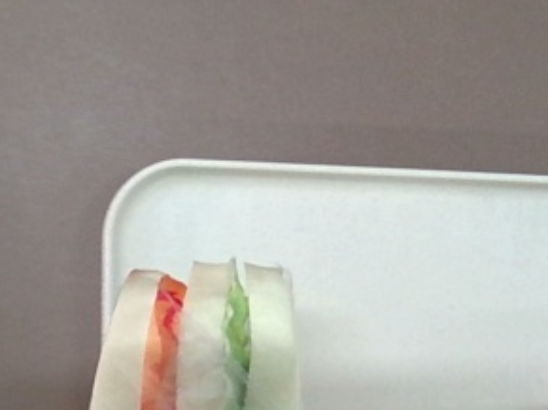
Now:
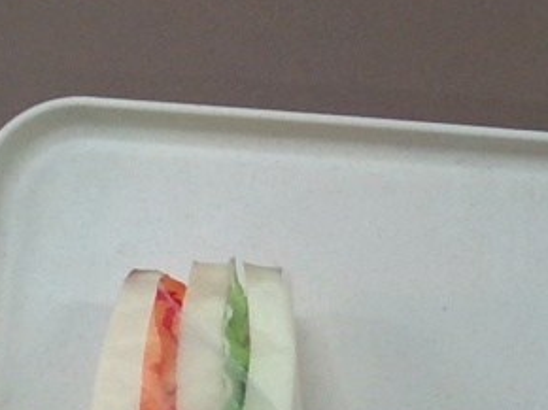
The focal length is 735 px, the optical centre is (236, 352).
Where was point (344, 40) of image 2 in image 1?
[382, 86]
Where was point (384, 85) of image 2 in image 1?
[412, 126]
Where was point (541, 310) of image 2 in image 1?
[520, 305]
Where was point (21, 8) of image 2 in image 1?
[115, 65]
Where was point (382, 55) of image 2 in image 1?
[411, 98]
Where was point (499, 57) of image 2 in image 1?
[503, 96]
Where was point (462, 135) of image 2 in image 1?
[472, 177]
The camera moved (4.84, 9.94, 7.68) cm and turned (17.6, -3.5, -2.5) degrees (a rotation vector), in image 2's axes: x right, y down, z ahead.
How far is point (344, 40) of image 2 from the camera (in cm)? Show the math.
Same point in image 1: (382, 86)
Lens distortion: small
Without the rotation = (382, 86) rotated by (-17.6, 3.5, 2.5) degrees = (426, 328)
Parallax in y = 328 − 40 = 288 px
Pixels from centre = 328 − 352 = -24 px
Depth = (focal length × move down − pixels from centre × move ahead) / parallax = (735 × 9.94 − (-24) × 7.68) / 288 = (7305.9 − (-184.32)) / 288 = 7490.22 / 288 = 26.0 cm
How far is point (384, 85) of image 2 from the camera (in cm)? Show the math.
Same point in image 1: (412, 126)
Lens distortion: small
Without the rotation = (412, 126) rotated by (-17.6, 3.5, 2.5) degrees = (456, 365)
Parallax in y = 365 − 85 = 280 px
Pixels from centre = 365 − 352 = 13 px
Depth = (focal length × move down − pixels from centre × move ahead) / parallax = (735 × 9.94 − 13 × 7.68) / 280 = (7305.9 − 99.84) / 280 = 7206.06 / 280 = 25.7 cm
